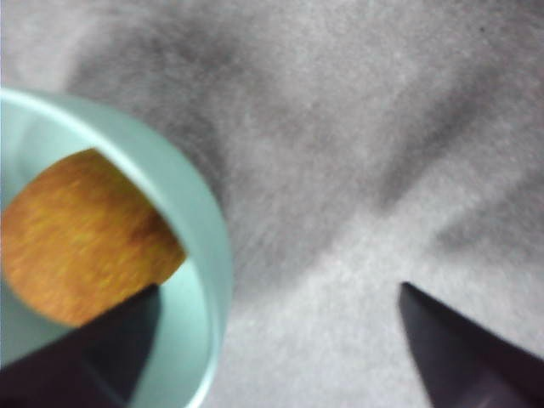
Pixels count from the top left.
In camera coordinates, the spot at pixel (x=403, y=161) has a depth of 13.0 centimetres.
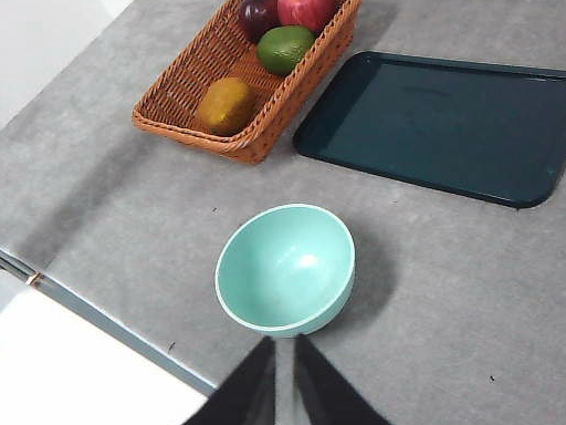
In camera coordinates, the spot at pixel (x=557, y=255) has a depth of 39.0 centimetres.
